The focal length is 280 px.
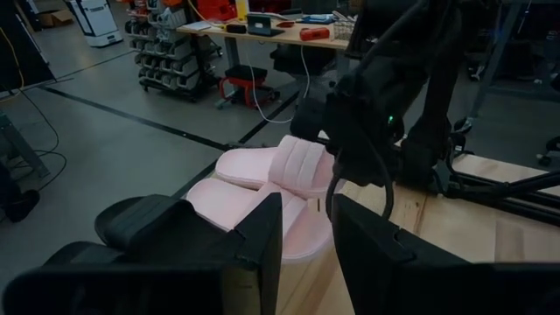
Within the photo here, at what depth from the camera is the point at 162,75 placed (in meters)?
3.15

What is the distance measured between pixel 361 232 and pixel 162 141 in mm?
2739

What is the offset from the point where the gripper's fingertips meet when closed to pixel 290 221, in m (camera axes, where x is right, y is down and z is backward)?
(0.001, 0.066, -0.281)

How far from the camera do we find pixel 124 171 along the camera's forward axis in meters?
2.26

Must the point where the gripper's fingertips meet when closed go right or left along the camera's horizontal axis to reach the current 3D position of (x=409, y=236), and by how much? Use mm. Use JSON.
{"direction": "right", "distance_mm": 21}

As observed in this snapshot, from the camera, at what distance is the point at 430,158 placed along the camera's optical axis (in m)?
0.62

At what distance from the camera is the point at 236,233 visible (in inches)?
2.90

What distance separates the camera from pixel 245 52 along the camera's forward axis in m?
3.03

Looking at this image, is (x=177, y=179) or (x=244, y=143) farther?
(x=244, y=143)

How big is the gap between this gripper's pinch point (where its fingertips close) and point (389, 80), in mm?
196

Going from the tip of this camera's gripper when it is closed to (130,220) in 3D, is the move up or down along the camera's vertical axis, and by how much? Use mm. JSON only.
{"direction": "down", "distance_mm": 67}

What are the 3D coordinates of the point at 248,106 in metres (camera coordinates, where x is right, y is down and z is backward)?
(-0.341, -0.557, -2.936)

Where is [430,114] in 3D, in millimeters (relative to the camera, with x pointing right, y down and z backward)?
(296, -92, -564)

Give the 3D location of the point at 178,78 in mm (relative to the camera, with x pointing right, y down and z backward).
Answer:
(-1122, -884, -3053)

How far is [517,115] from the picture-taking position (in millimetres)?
2331

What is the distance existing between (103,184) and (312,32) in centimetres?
192.9

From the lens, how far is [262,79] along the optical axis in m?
2.81

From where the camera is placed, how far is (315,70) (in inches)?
102.12

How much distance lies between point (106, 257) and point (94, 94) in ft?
12.89

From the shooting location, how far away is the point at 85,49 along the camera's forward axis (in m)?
4.96

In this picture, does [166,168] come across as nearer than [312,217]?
No

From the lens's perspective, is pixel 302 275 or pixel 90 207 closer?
pixel 302 275

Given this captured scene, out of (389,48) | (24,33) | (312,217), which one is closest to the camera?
(389,48)

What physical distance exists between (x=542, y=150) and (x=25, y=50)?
5345 millimetres

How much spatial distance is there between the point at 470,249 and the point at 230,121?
244.6cm

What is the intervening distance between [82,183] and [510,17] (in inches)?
134.56

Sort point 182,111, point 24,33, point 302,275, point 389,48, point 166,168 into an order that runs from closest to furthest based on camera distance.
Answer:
point 389,48, point 302,275, point 166,168, point 182,111, point 24,33
